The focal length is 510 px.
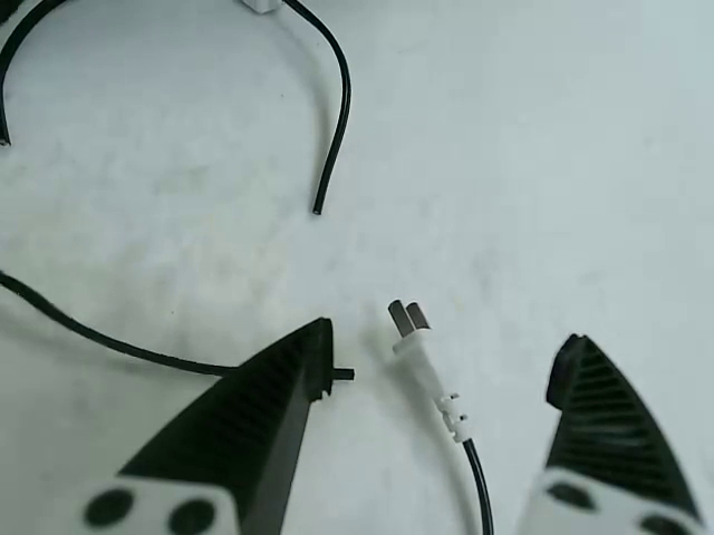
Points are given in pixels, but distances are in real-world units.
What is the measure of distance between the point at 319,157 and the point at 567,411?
16.3 cm

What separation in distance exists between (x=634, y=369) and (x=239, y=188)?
0.589 ft

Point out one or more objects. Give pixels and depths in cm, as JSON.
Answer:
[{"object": "desk", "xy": [580, 134], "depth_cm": 25.7}, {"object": "white two-prong plug", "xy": [418, 340], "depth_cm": 17.6}]

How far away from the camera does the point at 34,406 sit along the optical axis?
0.174 metres

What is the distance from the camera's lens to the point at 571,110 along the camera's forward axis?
0.863 ft

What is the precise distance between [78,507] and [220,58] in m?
0.226

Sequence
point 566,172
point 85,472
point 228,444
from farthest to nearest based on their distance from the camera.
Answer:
point 566,172 > point 85,472 > point 228,444

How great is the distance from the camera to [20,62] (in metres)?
0.238

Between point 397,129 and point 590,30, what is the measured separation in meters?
0.143

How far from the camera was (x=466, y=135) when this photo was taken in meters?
0.247

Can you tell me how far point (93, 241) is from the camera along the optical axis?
0.200 meters

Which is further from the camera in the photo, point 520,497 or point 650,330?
point 650,330

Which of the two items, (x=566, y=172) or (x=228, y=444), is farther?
(x=566, y=172)

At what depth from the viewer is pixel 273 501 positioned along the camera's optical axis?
87mm

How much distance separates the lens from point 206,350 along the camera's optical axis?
187mm

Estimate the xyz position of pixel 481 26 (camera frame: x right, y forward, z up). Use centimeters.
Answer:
(7.2, 28.3, 13.1)

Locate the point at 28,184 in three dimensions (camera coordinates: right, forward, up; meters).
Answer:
(-0.133, 0.210, 0.031)

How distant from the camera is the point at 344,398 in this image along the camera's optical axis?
18.6cm
